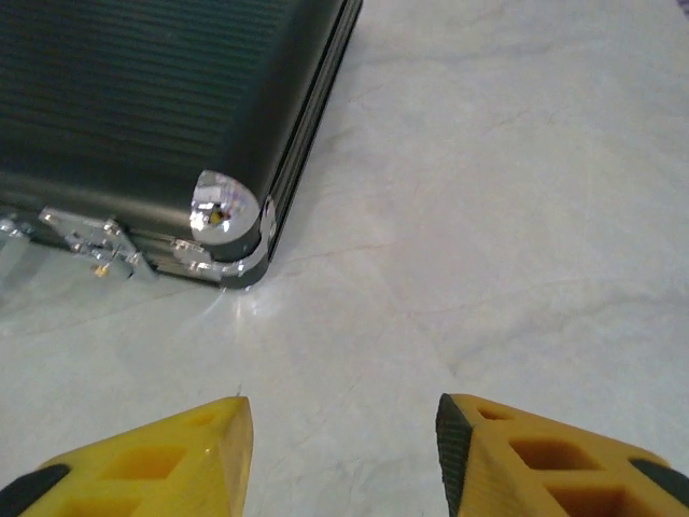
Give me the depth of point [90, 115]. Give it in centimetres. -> 12.8 centimetres
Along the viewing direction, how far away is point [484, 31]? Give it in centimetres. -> 26.7 centimetres
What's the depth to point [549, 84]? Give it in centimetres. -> 24.7 centimetres
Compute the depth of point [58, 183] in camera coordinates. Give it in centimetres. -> 12.2 centimetres
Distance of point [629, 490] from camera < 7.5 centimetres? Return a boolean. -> true
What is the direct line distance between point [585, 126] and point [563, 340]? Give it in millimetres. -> 130 millimetres
